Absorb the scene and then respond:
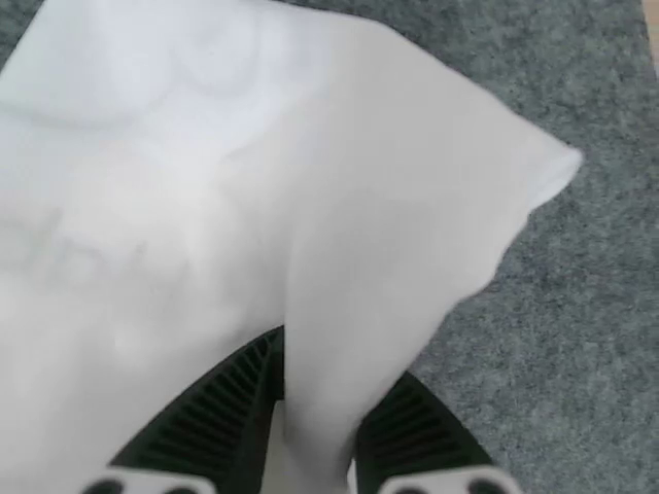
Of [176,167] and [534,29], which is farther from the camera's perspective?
[534,29]

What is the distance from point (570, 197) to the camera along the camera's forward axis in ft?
0.626

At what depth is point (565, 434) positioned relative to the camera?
18.9 cm

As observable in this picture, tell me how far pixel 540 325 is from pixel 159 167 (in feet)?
0.497

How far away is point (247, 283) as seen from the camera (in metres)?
0.138

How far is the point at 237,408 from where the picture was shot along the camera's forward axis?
0.309 feet

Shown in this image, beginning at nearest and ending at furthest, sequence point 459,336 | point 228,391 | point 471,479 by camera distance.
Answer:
point 471,479 < point 228,391 < point 459,336

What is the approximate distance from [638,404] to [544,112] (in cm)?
13.2

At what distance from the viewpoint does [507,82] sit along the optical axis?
18.2cm

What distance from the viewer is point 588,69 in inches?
7.65

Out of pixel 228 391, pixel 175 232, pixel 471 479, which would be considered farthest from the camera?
pixel 175 232

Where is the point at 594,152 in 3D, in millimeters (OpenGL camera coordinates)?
(107, 40, -195)

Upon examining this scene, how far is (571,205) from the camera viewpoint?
0.191 meters

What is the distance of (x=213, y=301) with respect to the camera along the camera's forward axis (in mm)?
137

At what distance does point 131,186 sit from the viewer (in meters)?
0.132

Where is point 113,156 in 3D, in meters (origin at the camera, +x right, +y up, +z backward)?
(-0.063, 0.026, -0.132)

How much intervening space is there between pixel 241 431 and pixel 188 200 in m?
0.072

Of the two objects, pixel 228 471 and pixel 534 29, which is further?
pixel 534 29

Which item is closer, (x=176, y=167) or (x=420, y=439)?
(x=420, y=439)

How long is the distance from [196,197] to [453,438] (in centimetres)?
9.5

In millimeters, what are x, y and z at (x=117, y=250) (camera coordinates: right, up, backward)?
(-62, -1, -132)

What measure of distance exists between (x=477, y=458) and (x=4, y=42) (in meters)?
0.161
